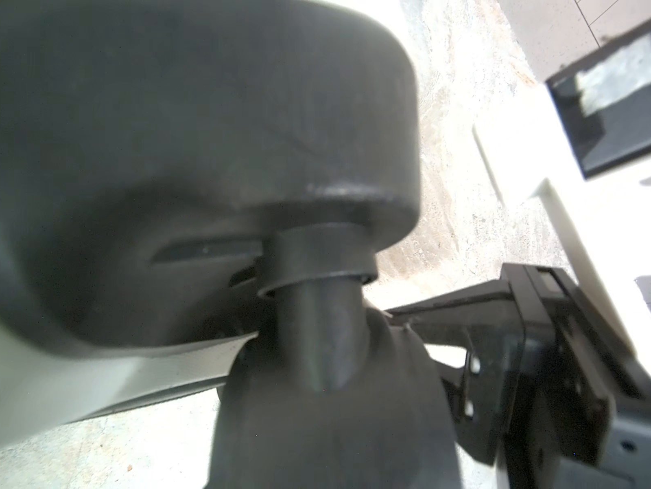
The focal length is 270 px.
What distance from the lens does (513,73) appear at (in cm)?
42.4

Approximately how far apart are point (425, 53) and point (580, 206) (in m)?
0.389

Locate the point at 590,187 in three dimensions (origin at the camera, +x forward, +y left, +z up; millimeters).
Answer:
(78, -75, 15)

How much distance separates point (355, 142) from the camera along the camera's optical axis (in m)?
0.049

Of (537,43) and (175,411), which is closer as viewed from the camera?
(175,411)

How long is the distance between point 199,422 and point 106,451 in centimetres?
6.3

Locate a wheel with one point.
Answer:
(193,147)

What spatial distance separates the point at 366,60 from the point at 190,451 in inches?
10.32

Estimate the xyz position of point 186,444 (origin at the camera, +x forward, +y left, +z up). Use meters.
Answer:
(0.205, 0.107, -0.145)

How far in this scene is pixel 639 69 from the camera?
7.3cm

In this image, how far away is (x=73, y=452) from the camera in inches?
7.42

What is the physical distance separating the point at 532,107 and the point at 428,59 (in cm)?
36.7

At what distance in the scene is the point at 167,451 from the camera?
0.202 metres

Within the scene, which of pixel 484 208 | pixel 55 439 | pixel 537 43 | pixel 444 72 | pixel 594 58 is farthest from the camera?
pixel 537 43

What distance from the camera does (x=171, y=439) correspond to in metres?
0.204

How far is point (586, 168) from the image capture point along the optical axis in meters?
0.078

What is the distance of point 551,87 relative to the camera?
3.22 inches
